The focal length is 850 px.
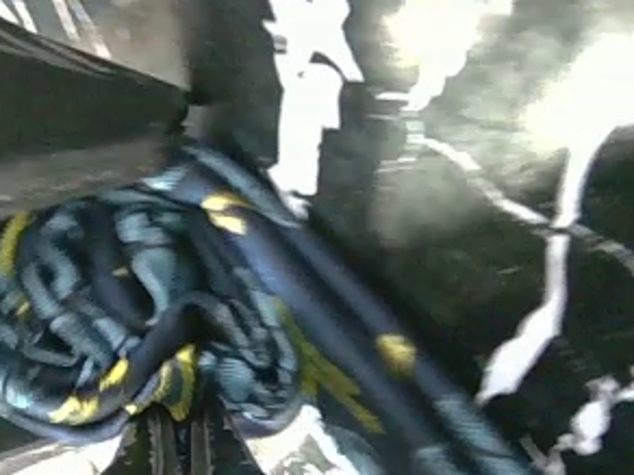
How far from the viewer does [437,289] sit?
0.096 metres

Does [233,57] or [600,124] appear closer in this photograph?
[600,124]

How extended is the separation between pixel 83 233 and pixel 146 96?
31 mm

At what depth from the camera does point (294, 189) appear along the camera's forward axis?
0.371ft

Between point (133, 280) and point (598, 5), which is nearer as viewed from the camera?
point (598, 5)

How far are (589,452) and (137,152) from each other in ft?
0.218

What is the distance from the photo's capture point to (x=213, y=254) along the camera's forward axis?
0.432ft

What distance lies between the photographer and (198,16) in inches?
4.23

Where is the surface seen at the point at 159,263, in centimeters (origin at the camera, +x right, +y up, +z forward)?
(-2.5, -0.4, 13.2)

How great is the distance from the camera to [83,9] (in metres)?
0.142

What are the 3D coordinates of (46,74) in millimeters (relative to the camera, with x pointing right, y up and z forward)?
(-38, 23, 118)

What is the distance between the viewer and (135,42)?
0.130 m

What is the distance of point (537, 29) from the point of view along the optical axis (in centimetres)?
6.4

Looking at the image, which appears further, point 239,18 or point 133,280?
point 133,280

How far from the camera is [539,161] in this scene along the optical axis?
0.236 feet

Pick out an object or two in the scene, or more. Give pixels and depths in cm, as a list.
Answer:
- coil (81, 313): 13.1 cm

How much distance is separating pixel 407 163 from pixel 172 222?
5.7 cm
